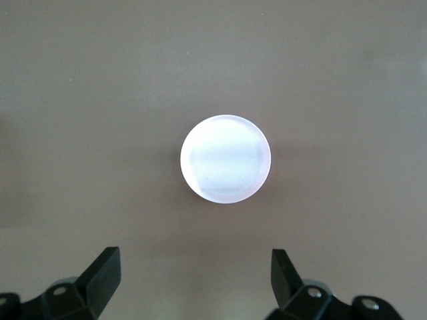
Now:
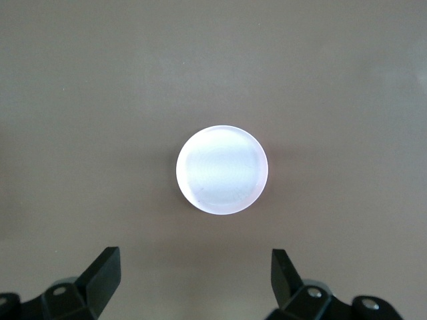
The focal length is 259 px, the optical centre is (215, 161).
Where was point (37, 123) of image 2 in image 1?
[44, 113]
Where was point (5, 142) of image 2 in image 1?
[14, 132]
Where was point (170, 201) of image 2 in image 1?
[174, 190]
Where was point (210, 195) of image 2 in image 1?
[214, 184]
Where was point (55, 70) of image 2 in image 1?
[62, 61]
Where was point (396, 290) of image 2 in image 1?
[398, 279]
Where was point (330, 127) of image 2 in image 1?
[333, 116]
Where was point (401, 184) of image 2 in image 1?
[404, 174]
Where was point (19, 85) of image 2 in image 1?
[26, 76]
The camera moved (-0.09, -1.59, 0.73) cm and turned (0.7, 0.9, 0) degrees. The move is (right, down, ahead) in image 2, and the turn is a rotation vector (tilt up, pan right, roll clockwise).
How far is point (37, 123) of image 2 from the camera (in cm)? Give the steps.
Match in image 1: (44, 113)
Lens distortion: small
Without the rotation = (44, 113) rotated by (-0.7, -0.9, 0) degrees = (38, 116)
Disparity in y = 116 - 123 = -7 px, too small to triangulate
Depth by eye ~ 51.5 cm
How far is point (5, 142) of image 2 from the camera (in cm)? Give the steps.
Match in image 1: (14, 132)
Lens distortion: small
Without the rotation = (14, 132) rotated by (-0.7, -0.9, 0) degrees = (8, 135)
Disparity in y = 135 - 142 = -7 px, too small to triangulate
Depth by eye ~ 52.1 cm
